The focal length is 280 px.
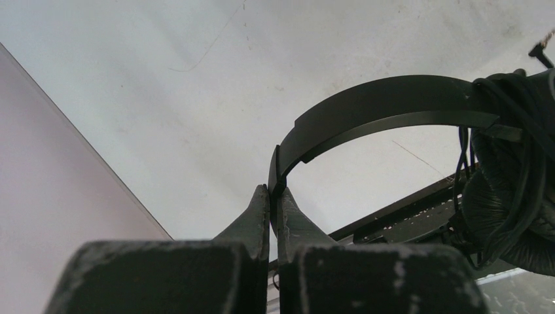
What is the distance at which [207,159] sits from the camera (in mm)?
429

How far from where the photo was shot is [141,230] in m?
0.563

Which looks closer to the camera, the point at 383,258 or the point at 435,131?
the point at 383,258

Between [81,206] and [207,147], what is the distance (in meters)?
0.282

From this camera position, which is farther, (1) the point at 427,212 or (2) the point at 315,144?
(1) the point at 427,212

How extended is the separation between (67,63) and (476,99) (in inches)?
21.43

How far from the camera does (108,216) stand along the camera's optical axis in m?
0.530

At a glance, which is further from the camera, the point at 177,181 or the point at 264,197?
the point at 177,181

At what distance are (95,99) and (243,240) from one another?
485 millimetres

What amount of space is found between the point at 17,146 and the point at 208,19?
40.9 cm

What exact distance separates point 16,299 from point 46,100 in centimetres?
34.5

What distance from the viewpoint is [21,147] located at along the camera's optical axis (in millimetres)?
480

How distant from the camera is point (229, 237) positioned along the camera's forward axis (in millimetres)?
81

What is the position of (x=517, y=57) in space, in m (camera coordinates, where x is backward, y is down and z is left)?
(-0.272, -0.098, -0.232)

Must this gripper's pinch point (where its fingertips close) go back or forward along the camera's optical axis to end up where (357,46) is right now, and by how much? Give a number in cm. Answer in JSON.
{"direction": "forward", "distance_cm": 16.2}

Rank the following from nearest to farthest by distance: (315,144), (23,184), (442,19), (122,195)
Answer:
(315,144)
(442,19)
(23,184)
(122,195)

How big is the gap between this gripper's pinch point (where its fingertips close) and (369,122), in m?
0.067

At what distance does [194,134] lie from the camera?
1.376 feet

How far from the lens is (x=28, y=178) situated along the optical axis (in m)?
0.463

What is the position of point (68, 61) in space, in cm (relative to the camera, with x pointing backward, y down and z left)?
(-44.0, -15.2, 33.4)

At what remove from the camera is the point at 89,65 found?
1.414 ft

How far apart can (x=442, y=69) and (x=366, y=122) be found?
252mm

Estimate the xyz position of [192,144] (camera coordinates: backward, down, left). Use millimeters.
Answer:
(-427, -19, 133)

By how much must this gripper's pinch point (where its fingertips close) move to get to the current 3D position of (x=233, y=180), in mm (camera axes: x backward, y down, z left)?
(-279, 17, 68)

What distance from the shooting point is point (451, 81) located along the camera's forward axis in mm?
112

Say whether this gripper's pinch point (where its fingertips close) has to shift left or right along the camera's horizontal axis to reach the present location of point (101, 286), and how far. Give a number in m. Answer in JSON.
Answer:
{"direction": "left", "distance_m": 0.018}

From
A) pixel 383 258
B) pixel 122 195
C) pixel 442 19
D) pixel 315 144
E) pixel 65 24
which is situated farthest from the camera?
pixel 122 195
